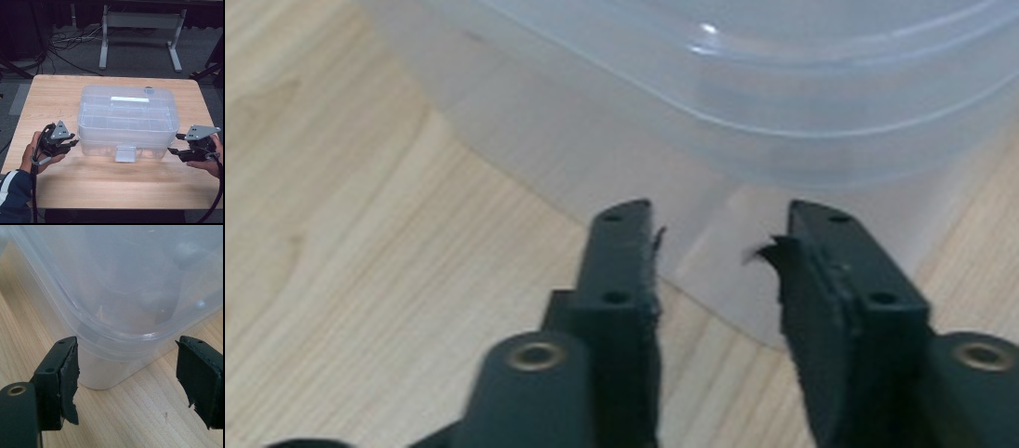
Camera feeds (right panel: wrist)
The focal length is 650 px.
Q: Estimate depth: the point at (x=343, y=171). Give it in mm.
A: 242 mm.
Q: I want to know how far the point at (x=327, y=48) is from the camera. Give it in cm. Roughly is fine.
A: 28 cm.
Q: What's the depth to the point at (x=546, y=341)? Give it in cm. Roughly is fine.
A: 8 cm.
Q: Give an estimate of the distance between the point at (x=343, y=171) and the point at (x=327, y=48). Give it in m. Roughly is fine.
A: 0.07 m.
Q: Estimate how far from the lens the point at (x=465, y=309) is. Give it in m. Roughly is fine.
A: 0.20 m.
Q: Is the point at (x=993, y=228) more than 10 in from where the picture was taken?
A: Nope.
